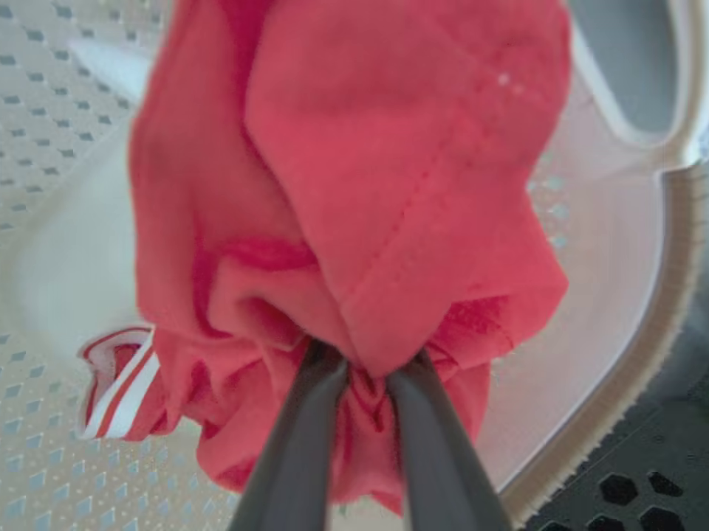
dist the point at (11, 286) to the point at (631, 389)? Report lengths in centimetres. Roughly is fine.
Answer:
27 cm
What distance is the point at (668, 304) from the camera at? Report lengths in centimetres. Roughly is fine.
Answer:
13 cm
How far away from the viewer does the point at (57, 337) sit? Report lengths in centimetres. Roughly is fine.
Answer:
19 cm
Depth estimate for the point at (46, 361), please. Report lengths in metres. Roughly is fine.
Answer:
0.19 m
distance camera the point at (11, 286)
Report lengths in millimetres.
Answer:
169 mm
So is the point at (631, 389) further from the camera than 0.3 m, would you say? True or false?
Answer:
false
